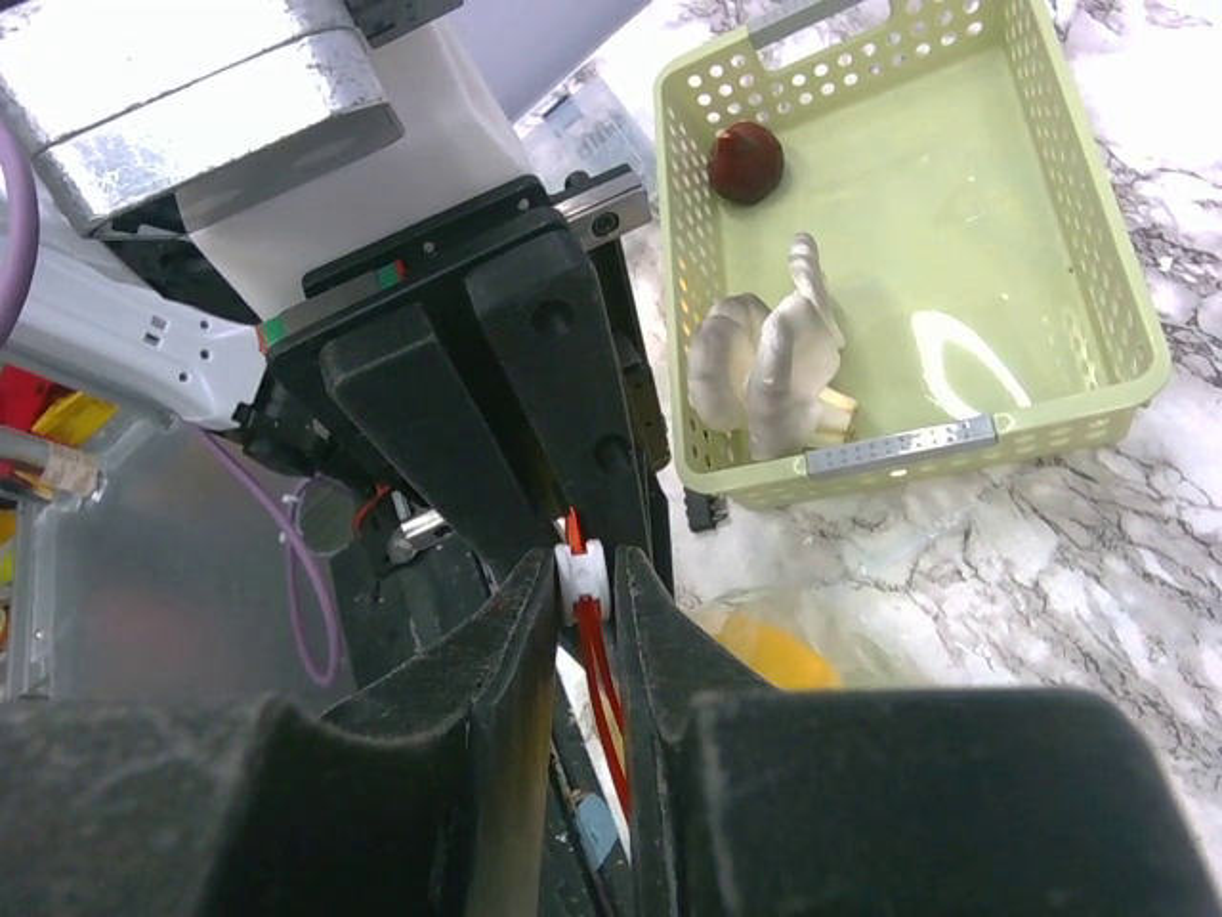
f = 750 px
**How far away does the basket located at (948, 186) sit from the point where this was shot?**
44.2cm

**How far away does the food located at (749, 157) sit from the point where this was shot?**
47.0cm

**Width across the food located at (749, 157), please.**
4.8cm

